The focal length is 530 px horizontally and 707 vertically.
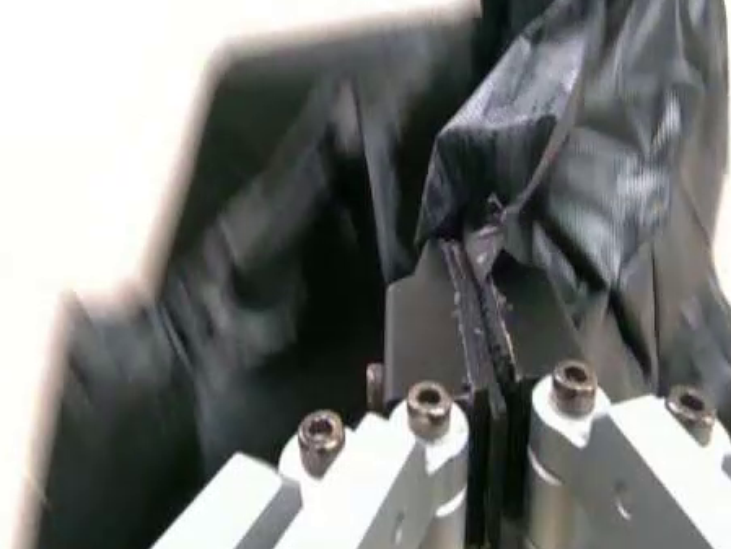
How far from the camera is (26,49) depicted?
1.472 feet

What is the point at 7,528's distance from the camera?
1.359ft

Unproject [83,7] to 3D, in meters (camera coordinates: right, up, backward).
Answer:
(-0.229, 0.163, -0.436)

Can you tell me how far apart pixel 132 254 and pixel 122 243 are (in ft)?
0.038

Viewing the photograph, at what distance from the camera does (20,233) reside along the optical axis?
43.6 centimetres

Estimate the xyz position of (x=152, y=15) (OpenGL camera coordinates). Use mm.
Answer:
(-167, 152, -417)

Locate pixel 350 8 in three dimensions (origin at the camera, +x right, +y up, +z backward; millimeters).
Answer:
(-11, 140, -371)

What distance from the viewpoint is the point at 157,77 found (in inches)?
16.23

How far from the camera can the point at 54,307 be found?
1.380ft

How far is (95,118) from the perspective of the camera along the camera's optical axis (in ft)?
1.395

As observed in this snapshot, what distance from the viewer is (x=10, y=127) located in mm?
447

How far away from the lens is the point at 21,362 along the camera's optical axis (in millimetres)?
425

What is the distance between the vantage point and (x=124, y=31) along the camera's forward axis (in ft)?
1.389
